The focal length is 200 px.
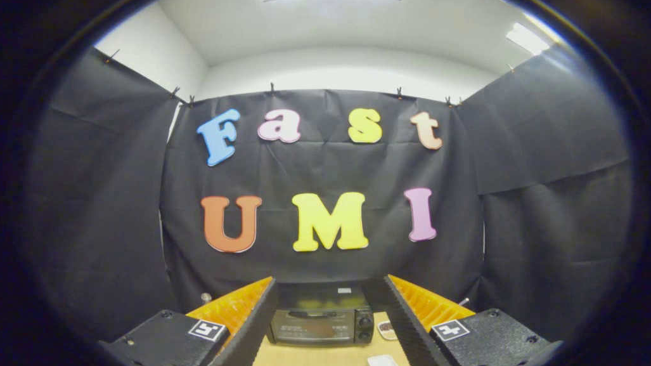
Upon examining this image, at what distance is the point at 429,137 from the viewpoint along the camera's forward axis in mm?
1100

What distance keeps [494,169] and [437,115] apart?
56.7 centimetres

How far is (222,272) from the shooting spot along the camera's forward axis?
801 mm

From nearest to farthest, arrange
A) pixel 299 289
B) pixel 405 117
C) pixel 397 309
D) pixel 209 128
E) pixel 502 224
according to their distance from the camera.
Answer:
1. pixel 397 309
2. pixel 299 289
3. pixel 502 224
4. pixel 209 128
5. pixel 405 117

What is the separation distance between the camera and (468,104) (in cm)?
106.2

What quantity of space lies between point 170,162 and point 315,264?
1004mm

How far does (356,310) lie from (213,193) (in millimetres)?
875

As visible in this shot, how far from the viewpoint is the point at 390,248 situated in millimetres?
893

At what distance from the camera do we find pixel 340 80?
1226mm

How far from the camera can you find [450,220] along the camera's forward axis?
0.94 meters

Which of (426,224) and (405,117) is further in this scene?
(405,117)

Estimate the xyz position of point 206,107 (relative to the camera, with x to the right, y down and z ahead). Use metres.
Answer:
(-0.745, -0.562, 1.041)

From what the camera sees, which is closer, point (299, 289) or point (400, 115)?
point (299, 289)

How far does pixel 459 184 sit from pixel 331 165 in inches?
29.63

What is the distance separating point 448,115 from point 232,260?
165.1 centimetres

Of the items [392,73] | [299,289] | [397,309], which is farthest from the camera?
[392,73]

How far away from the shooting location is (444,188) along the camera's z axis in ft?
3.29

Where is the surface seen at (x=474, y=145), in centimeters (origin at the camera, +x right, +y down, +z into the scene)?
(94.7, -30.2, 103.2)

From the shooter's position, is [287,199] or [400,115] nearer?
[287,199]

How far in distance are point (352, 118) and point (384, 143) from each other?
241 millimetres

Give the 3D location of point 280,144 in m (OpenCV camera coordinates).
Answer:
(-0.233, -0.233, 1.029)

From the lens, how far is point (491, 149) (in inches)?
34.99

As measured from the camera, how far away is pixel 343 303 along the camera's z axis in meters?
0.55
